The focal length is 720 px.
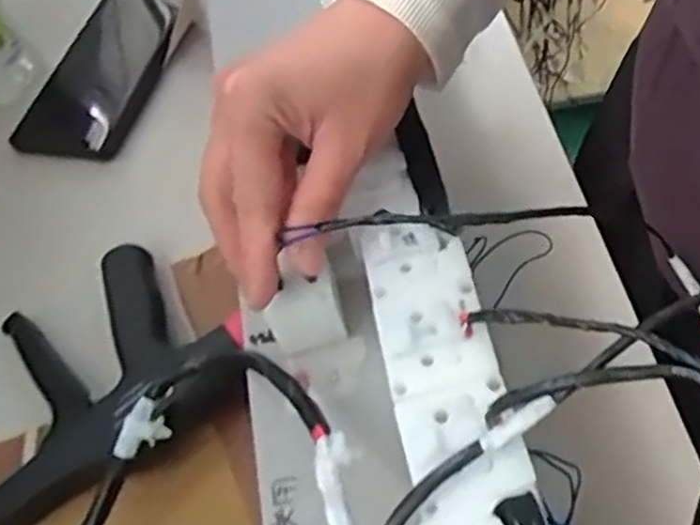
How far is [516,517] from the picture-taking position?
26.5 centimetres

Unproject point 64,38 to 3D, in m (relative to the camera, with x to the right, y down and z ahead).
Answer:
(-0.216, -0.177, 0.604)

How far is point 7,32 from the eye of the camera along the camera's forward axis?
0.569 metres

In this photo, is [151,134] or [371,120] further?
[151,134]

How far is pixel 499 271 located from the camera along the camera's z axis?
42.5 cm

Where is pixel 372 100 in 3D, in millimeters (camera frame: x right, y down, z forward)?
(11, -68, 302)

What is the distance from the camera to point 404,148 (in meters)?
0.350

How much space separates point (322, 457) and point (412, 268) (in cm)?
9.0

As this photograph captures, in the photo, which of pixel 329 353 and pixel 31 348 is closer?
pixel 329 353

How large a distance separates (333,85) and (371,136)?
27mm

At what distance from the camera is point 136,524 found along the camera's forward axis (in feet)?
1.301

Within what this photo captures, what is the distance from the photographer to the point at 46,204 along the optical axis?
0.550 meters

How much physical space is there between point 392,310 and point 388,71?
102 millimetres

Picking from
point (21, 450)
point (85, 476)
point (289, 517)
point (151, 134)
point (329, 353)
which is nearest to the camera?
point (289, 517)

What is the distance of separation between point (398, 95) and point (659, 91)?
16.8cm

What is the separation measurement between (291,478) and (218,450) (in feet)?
0.304

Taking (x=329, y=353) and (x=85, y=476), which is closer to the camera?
(x=329, y=353)

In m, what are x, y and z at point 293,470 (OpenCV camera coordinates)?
(-0.021, 0.088, 0.331)

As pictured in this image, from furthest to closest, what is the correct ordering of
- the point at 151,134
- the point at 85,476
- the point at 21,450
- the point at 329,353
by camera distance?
the point at 151,134 > the point at 21,450 > the point at 85,476 > the point at 329,353

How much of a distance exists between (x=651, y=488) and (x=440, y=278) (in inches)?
6.77

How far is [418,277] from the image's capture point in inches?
12.79

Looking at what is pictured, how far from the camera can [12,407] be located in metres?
0.456

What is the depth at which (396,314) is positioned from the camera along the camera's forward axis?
1.042 ft
